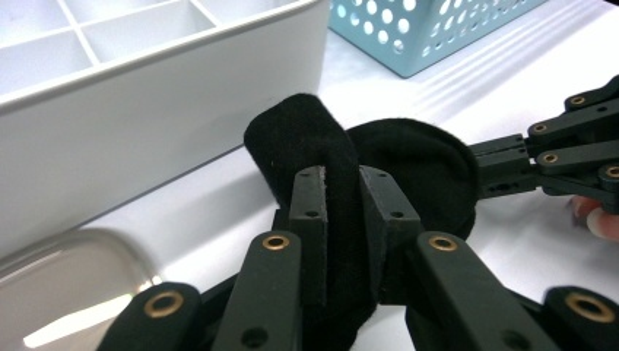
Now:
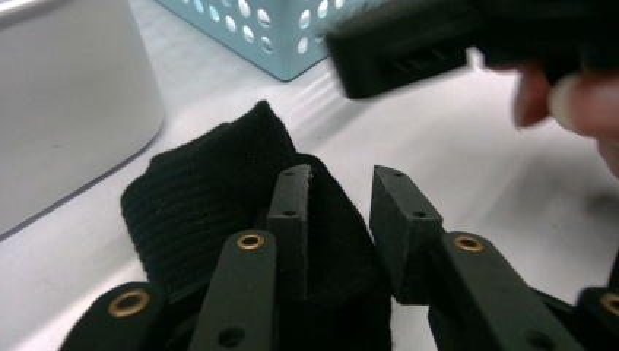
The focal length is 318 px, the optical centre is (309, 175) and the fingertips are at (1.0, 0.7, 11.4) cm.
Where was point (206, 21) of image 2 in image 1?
[344, 24]
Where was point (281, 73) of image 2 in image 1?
[403, 71]
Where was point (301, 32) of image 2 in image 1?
[429, 40]
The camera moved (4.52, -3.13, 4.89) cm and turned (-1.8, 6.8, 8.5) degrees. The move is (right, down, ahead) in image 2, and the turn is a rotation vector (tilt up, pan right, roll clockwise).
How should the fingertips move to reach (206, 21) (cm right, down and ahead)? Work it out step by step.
Same point in image 1: (344, 24)
Lens distortion: small
With the camera's turn undone = (344, 24) rotated by (1.8, -6.8, -8.5) degrees = (283, 11)
Parallax in x = 283 - 206 = 77 px
Pixels from centre = 283 - 309 = -26 px
Depth = (focal length * move right - pixels from centre * move ahead) / parallax = (318 * 4.52 - (-26) * 4.89) / 77 = (1437.36 - (-127.14)) / 77 = 1564.5 / 77 = 20.3 cm
Right of the camera: about -6.7 cm
Down from the camera: about -10.0 cm
From the fingertips = (right, down, depth) - fingertips = (-6.7, -10.0, 20.3) - (1.0, 0.7, 11.4) = (-7.7, -10.7, 8.9) cm
Between the fingers? no
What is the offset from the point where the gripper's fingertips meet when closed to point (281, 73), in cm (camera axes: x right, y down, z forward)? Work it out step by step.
Same point in image 1: (403, 71)
Lens distortion: small
With the camera's turn undone = (403, 71) rotated by (1.8, -6.8, -8.5) degrees = (347, 53)
Parallax in x = 347 - 281 = 66 px
Pixels from centre = 347 - 309 = 38 px
Depth = (focal length * move right - pixels from centre * move ahead) / parallax = (318 * 4.52 - 38 * 4.89) / 66 = (1437.36 - 185.82) / 66 = 1251.54 / 66 = 19.0 cm
Right of the camera = (x - centre x) * depth / focal length = (281 - 309) * 19.0 / 318 = -1.7 cm
Down from the camera = (y - centre y) * depth / focal length = (73 - 175) * 19.0 / 318 = -6.1 cm
From the fingertips = (right, down, depth) - fingertips = (-1.7, -6.1, 19.0) - (1.0, 0.7, 11.4) = (-2.7, -6.8, 7.6) cm
Between the fingers? no
